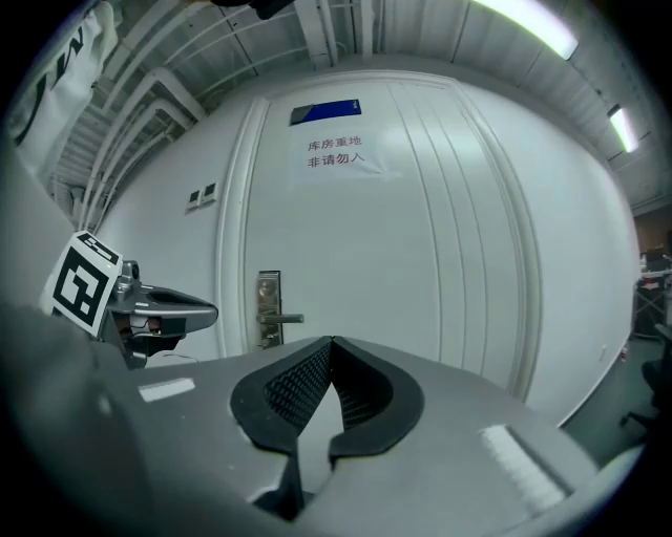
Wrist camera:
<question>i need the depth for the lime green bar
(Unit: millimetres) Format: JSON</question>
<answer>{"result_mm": null}</answer>
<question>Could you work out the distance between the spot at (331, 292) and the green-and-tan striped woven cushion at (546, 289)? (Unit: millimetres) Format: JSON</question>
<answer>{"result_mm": null}</answer>
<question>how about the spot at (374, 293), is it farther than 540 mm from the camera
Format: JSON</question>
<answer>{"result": false}</answer>
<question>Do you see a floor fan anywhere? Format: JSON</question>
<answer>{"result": false}</answer>
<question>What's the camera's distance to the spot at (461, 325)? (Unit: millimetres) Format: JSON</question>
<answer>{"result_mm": 340}</answer>
